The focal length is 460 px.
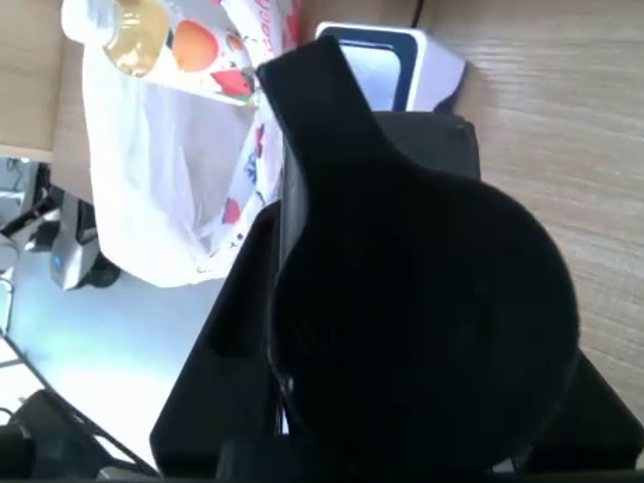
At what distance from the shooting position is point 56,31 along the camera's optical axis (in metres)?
0.720

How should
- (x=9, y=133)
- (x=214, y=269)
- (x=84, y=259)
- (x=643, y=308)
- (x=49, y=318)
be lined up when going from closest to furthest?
(x=643, y=308)
(x=214, y=269)
(x=9, y=133)
(x=84, y=259)
(x=49, y=318)

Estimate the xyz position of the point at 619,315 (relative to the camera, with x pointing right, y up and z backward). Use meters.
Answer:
(0.178, -0.044, -0.272)

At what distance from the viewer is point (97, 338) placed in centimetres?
213.1

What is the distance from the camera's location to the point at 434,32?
347mm

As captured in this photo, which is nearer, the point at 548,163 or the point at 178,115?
the point at 548,163

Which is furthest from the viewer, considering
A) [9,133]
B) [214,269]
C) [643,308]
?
[9,133]

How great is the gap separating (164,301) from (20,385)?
138.0 centimetres

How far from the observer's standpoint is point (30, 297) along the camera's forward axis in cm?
265.5

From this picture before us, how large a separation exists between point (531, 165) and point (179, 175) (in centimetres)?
36.3

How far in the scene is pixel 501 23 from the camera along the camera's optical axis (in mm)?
316

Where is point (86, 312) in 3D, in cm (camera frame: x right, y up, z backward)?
(-113.7, -34.4, -220.9)

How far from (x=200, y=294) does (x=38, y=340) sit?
4.881 ft

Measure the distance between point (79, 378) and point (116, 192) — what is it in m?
2.151

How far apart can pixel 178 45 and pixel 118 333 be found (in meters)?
1.919

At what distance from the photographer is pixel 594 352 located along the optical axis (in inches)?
11.02

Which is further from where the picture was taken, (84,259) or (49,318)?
(49,318)

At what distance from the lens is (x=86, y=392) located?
7.181 feet

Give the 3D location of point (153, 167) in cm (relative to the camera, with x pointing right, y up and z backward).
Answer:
(-18.0, 8.0, -49.0)

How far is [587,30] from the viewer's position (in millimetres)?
283

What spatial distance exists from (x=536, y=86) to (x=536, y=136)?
34 mm

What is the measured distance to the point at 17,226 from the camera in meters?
1.837
